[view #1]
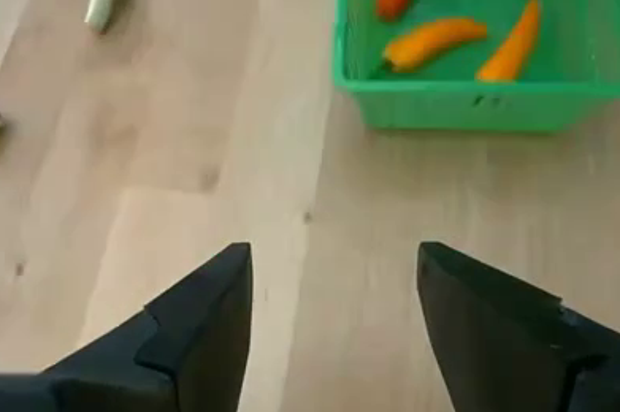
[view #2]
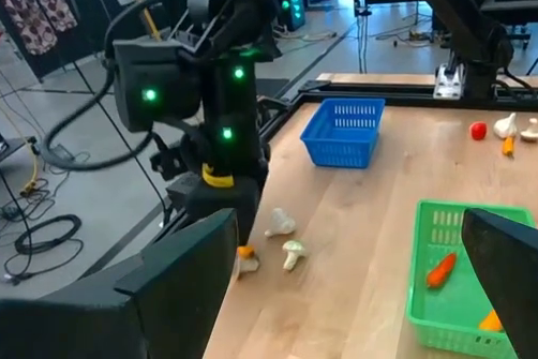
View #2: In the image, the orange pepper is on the right.
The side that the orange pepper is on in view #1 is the right.
